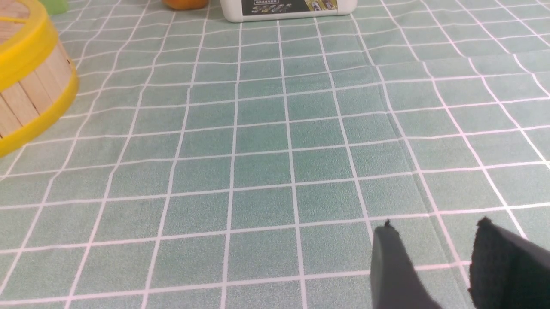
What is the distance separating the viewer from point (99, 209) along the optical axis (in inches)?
11.58

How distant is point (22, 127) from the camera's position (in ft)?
1.155

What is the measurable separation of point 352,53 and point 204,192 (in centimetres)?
23.5

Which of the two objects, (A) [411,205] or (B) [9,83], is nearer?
(A) [411,205]

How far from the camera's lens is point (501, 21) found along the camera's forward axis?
0.449 metres

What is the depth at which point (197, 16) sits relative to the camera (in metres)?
0.550

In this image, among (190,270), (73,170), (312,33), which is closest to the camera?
(190,270)

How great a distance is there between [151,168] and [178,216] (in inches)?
2.46

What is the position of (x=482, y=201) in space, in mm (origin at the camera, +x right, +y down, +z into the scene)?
(132, 27, 259)

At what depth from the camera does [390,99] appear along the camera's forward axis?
0.354 meters

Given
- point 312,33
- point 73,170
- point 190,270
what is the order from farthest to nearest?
point 312,33 > point 73,170 > point 190,270

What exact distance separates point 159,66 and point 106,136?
0.422ft

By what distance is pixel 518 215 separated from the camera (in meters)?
0.248

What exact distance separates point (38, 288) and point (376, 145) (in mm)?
256

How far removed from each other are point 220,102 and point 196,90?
0.039 meters

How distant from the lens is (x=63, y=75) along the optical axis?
391 millimetres

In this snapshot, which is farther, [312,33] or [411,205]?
[312,33]

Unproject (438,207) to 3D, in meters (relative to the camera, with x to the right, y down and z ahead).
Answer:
(0.103, 0.031, 0.260)

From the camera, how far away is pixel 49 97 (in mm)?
371

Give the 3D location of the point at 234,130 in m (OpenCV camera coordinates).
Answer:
(-0.043, -0.028, 0.348)

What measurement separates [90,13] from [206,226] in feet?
1.643

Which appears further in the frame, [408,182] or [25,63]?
[25,63]

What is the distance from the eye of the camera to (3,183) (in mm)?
328
